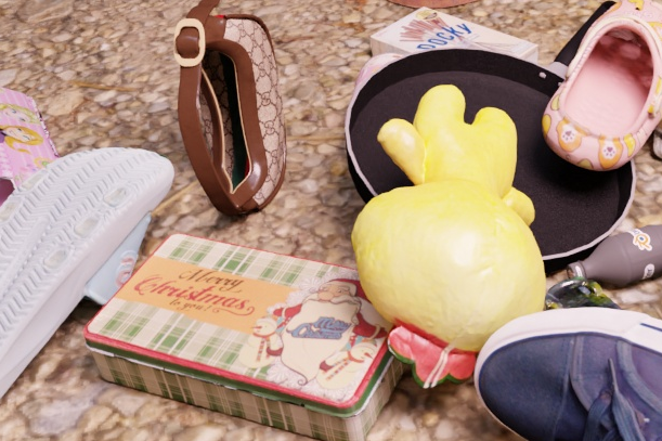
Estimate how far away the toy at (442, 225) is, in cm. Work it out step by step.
Opposite edges: (402, 118), (461, 379)
Real span ≈ 17.1 cm
Span in the image = √((461 - 402)² + (379 - 118)²) = 268 px
Focal length ≈ 990 px
Depth = focal length × real span / span in the image = 990 × 17.1 / 268 = 63.2 cm
